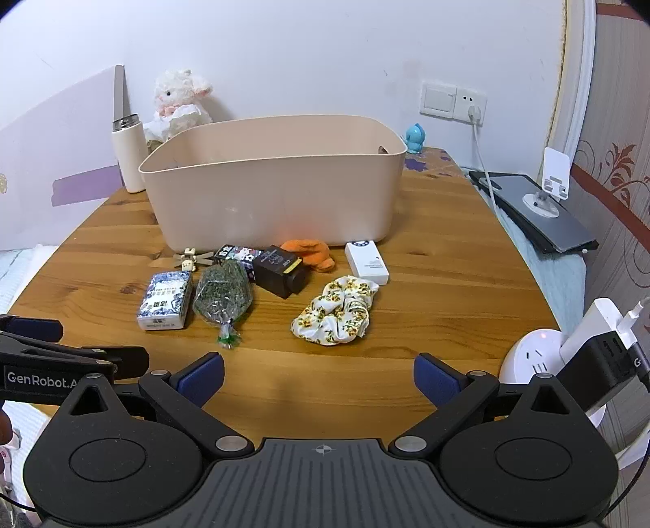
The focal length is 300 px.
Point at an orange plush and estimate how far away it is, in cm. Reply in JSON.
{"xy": [309, 252], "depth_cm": 30.3}
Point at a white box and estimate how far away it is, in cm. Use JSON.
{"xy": [366, 262], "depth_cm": 31.2}
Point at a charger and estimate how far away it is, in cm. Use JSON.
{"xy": [569, 345], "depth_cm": 19.0}
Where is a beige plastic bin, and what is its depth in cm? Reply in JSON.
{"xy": [276, 195], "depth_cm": 28.5}
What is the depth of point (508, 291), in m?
0.306
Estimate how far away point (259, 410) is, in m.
0.209
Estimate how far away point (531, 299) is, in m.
0.296
